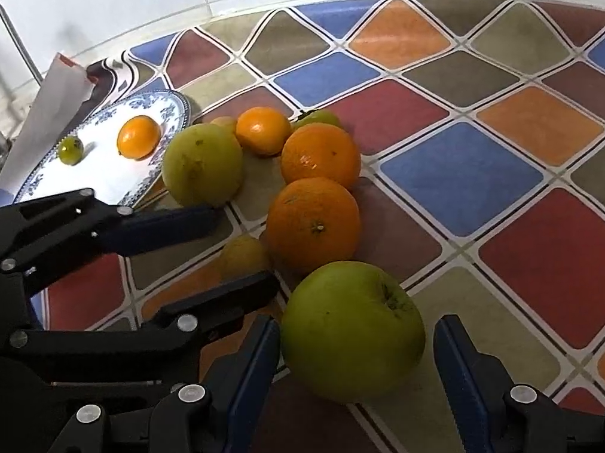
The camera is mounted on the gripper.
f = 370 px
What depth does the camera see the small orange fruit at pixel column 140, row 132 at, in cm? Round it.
24 cm.
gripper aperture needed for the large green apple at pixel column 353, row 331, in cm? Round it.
5 cm.
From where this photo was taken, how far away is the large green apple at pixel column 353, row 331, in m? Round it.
0.10 m.
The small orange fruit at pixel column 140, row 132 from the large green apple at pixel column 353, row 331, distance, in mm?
236 mm.
